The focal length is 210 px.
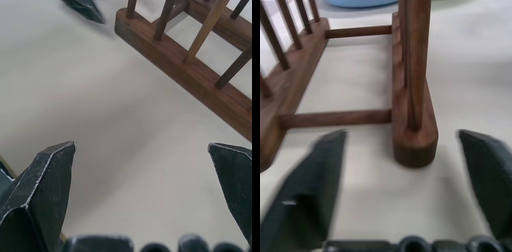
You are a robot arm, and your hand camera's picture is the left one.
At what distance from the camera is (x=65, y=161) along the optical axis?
87 millimetres

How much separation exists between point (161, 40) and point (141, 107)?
0.078 metres

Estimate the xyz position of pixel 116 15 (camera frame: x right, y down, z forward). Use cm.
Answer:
(-1.0, -11.7, 21.8)

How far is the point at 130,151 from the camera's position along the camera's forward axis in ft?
0.568

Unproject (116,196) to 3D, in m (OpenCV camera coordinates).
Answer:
(-0.007, 0.053, 0.156)

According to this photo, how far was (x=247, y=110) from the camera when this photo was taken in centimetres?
19.6

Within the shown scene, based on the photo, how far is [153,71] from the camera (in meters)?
0.216

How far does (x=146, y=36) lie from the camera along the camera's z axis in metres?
0.213

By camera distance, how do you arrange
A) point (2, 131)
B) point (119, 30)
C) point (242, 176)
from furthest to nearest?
point (119, 30), point (2, 131), point (242, 176)

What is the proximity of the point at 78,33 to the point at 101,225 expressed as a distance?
0.186 m

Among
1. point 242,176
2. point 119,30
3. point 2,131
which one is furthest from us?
point 119,30

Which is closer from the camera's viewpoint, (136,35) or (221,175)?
(221,175)

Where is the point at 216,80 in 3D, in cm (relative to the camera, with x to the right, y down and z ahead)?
(9.0, -4.5, 20.5)

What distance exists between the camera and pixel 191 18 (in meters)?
0.256

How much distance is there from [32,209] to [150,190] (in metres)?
0.117

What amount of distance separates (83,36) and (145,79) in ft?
0.259

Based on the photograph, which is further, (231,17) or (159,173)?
(231,17)

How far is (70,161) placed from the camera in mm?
94

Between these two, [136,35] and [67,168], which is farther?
[136,35]

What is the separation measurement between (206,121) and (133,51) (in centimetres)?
10.6

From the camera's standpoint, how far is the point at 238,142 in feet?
0.654

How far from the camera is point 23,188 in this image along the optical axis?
6.1cm

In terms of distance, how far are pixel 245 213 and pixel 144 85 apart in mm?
152
